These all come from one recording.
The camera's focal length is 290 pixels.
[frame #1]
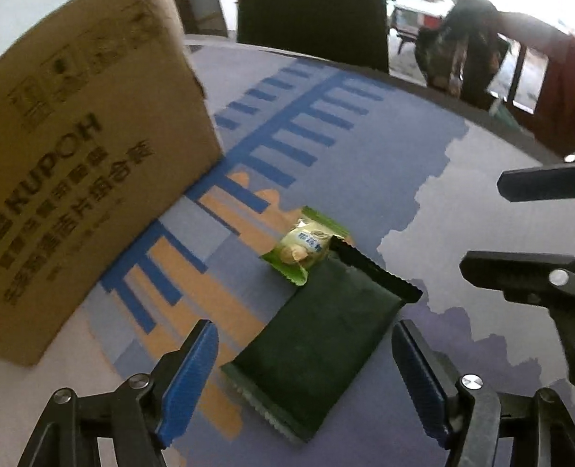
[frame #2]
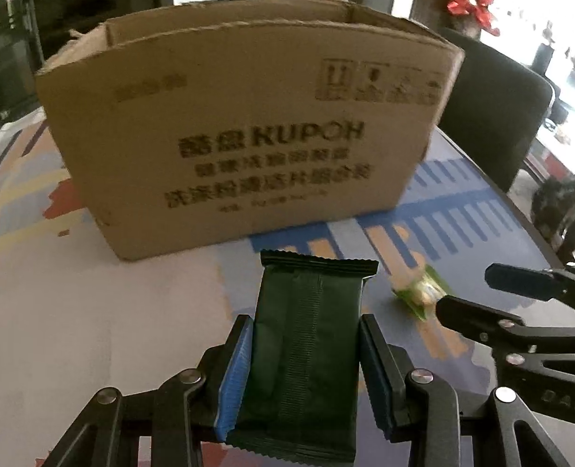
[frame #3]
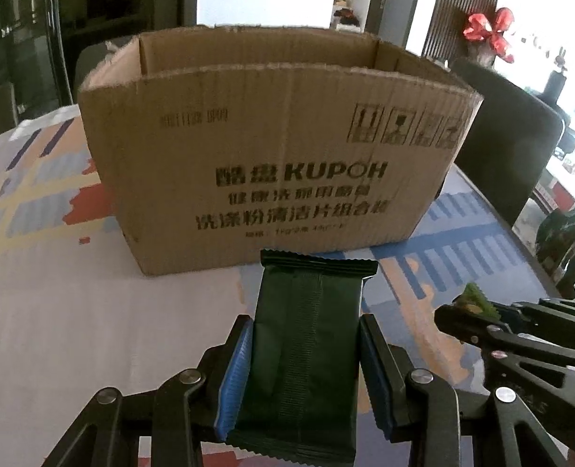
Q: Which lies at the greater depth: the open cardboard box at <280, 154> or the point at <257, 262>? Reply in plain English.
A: Of the pair the open cardboard box at <280, 154> and the point at <257, 262>, the one farther out is the point at <257, 262>.
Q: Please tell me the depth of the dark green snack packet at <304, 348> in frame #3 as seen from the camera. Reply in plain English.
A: From the lens, the dark green snack packet at <304, 348> in frame #3 is about 10.8 centimetres away.
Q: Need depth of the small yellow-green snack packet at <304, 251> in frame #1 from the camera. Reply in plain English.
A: The estimated depth of the small yellow-green snack packet at <304, 251> in frame #1 from the camera is 14.2 centimetres.
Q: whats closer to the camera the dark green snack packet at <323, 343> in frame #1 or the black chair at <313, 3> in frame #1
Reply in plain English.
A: Checking the dark green snack packet at <323, 343> in frame #1 against the black chair at <313, 3> in frame #1, the one with less depth is the dark green snack packet.
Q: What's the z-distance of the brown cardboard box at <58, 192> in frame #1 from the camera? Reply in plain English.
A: The brown cardboard box at <58, 192> in frame #1 is at a depth of 11.6 centimetres.
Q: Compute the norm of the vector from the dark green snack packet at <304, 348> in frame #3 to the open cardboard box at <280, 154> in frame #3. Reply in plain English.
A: In the real scene, the dark green snack packet at <304, 348> in frame #3 and the open cardboard box at <280, 154> in frame #3 are separated by 9.7 centimetres, point to point.
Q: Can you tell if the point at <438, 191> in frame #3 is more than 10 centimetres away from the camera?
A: Yes.
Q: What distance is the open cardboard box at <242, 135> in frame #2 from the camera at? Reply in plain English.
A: The photo places the open cardboard box at <242, 135> in frame #2 at a depth of 14.3 centimetres.
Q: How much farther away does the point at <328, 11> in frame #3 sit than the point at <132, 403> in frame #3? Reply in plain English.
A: The depth of the point at <328, 11> in frame #3 exceeds that of the point at <132, 403> in frame #3 by 97.6 centimetres.
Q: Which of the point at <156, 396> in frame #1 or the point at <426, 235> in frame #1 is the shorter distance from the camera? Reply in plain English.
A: The nearer to the camera, of the point at <156, 396> in frame #1 and the point at <426, 235> in frame #1, is the point at <156, 396> in frame #1.
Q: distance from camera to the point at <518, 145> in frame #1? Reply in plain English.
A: From where the picture was taken, the point at <518, 145> in frame #1 is about 17.8 centimetres away.
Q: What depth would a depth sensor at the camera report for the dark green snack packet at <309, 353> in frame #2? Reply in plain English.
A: The depth of the dark green snack packet at <309, 353> in frame #2 is 10.6 centimetres.
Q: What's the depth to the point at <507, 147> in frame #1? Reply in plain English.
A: The estimated depth of the point at <507, 147> in frame #1 from the camera is 17.9 centimetres.
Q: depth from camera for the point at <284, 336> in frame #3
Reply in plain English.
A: Relative to the camera, the point at <284, 336> in frame #3 sits at a depth of 11.2 centimetres.
